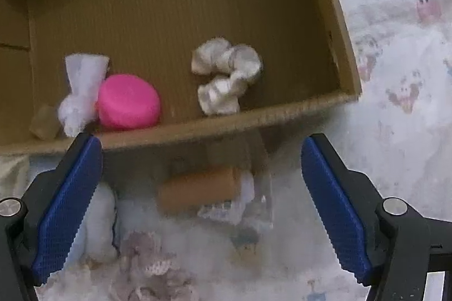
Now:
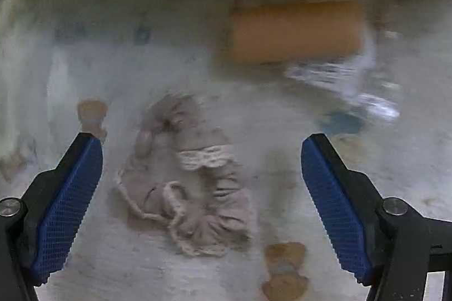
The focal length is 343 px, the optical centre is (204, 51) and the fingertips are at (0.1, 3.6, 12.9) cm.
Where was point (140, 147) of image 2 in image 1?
[122, 266]
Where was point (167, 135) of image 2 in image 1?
[136, 258]
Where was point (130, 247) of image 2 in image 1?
out of view
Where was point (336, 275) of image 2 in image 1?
out of view
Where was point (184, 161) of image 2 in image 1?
[145, 272]
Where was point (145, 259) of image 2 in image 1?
out of view
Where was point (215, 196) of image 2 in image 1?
[167, 291]
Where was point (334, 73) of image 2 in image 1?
[227, 208]
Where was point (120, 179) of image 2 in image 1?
[112, 287]
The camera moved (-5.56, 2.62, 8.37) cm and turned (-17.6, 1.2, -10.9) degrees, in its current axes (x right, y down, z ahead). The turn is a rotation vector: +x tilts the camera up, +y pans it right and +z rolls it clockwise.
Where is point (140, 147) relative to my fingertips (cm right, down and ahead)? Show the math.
Match in image 1: (122, 266)
Lens distortion: too large to triangulate
Estimated depth ≈ 15.8 cm
Right of the camera ≈ -3.1 cm
Down from the camera ≈ 4.6 cm
Offset = (right, down, depth) - fingertips = (-3.1, 4.6, 15.8) - (0.1, 3.6, 12.9) = (-3.2, 1.0, 2.9) cm
If I closed now, would that point be between the fingertips? no
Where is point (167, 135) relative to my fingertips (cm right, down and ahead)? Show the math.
Match in image 1: (136, 258)
Lens distortion: too large to triangulate
Estimated depth ≈ 15.1 cm
Right of the camera = (x - centre x) × depth / focal length = (167 - 204) × 15.1 / 343 = -1.6 cm
Down from the camera = (y - centre y) × depth / focal length = (135 - 51) × 15.1 / 343 = 3.7 cm
Offset = (right, down, depth) - fingertips = (-1.6, 3.7, 15.1) - (0.1, 3.6, 12.9) = (-1.7, 0.1, 2.2) cm
If I closed now, would that point be between the fingertips? no
